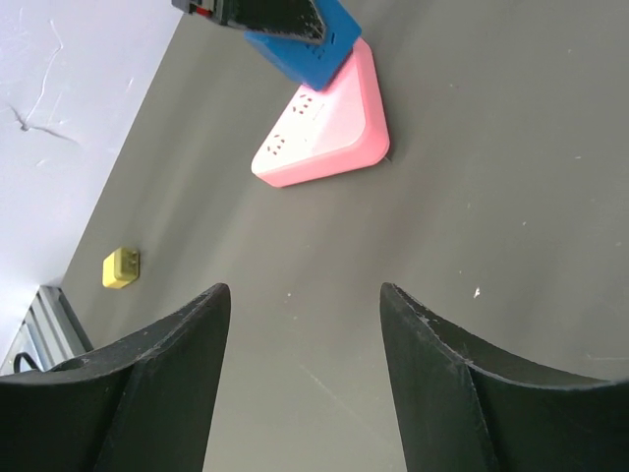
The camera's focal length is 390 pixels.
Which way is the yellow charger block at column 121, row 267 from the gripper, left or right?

Left.

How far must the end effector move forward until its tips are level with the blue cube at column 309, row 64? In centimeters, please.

Around 21.0 centimeters.

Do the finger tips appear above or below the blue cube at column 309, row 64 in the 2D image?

Below.

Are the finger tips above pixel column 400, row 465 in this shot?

Yes.

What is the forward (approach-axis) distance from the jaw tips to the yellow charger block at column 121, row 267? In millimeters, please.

Around 200 millimeters.

